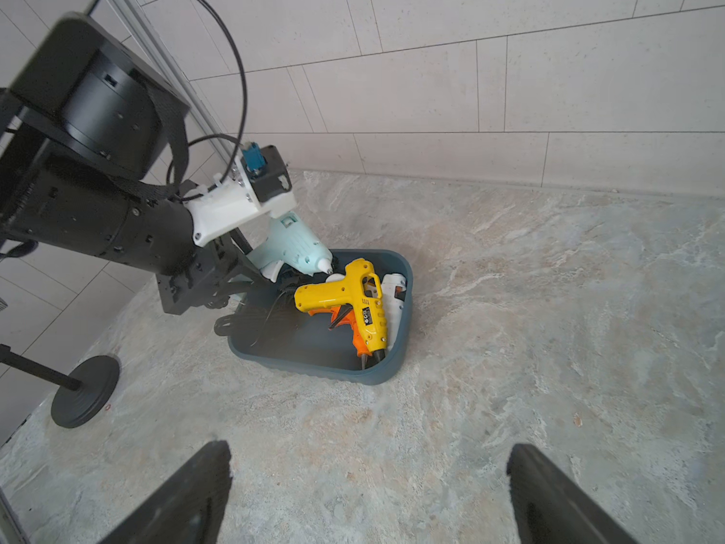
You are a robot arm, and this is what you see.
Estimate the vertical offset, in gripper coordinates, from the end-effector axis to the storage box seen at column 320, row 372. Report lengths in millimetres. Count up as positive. -198
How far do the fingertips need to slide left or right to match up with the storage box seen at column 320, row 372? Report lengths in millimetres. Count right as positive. -62
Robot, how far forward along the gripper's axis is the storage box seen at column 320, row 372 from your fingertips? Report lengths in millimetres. 247
